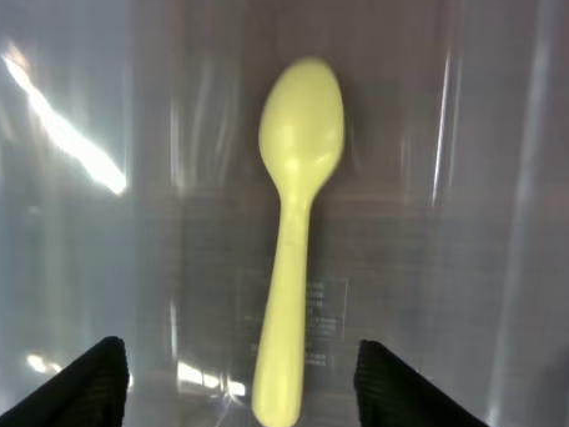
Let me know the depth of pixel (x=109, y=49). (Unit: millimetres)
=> approx. 180 millimetres
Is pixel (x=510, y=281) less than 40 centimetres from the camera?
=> yes
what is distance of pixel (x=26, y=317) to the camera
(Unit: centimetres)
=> approx. 20.8 centimetres
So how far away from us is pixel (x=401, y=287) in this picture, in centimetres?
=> approx. 18.0 centimetres
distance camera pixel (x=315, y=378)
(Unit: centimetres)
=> approx. 19.1 centimetres
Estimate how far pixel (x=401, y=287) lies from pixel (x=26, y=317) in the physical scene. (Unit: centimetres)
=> approx. 19.4 centimetres
